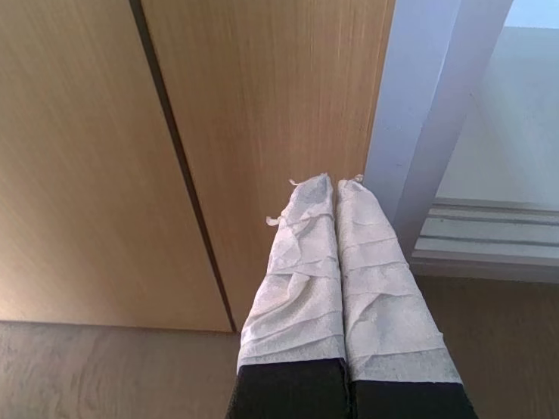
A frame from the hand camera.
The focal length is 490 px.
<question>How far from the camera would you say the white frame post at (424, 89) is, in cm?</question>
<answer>About 47.9 cm</answer>
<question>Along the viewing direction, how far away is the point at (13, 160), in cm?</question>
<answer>About 43.9 cm</answer>
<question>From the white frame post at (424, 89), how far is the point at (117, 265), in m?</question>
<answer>About 0.404 m</answer>
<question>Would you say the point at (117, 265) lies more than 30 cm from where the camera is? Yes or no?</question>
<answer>Yes</answer>
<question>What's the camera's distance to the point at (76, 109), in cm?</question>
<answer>About 38.0 cm</answer>
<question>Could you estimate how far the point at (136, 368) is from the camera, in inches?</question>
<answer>About 30.1 in</answer>
